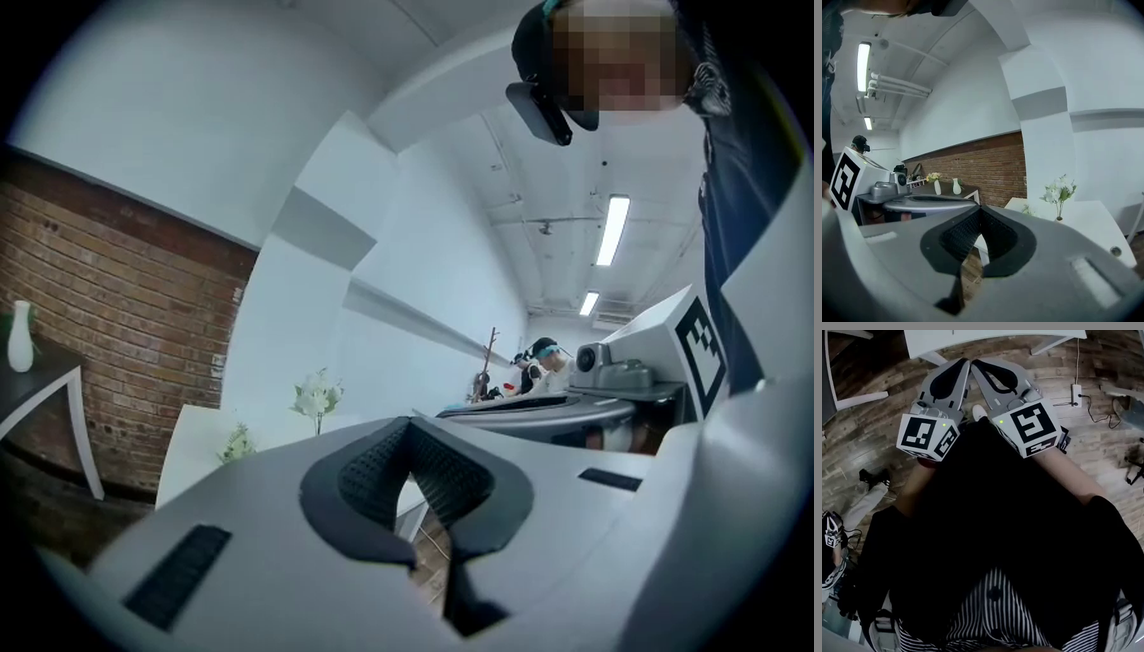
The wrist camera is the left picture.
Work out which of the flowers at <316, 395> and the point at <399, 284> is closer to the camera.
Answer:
the flowers at <316, 395>
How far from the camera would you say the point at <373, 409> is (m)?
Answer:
around 1.32 meters
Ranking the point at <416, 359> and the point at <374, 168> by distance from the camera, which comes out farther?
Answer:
the point at <416, 359>
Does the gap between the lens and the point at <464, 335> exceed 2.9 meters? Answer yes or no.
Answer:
no
